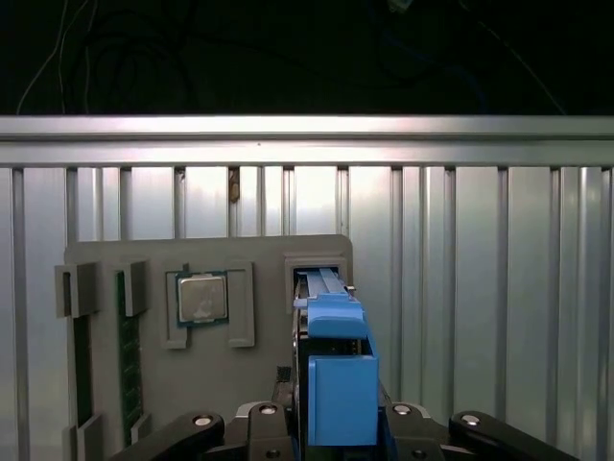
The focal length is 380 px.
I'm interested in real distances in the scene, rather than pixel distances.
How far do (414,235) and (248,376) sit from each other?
0.522ft

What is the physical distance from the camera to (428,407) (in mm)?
285

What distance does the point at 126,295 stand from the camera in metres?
0.25

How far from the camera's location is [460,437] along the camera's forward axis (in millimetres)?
103

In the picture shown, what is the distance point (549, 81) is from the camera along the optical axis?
1.06m

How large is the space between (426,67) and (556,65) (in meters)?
0.38

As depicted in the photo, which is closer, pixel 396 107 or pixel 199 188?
pixel 199 188

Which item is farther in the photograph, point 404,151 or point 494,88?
point 494,88

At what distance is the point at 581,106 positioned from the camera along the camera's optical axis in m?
1.06

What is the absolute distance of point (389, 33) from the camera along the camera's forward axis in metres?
1.04

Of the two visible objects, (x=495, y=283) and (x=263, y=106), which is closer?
(x=495, y=283)

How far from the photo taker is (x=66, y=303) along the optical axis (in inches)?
9.87

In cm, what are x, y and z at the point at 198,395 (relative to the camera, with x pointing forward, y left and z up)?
(27.4, 7.9, -11.6)

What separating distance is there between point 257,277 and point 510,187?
0.20 metres

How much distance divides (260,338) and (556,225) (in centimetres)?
23.7

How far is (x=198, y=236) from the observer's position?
0.28 meters

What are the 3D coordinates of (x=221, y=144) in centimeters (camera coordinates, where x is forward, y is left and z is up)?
(28.0, 6.4, 6.7)
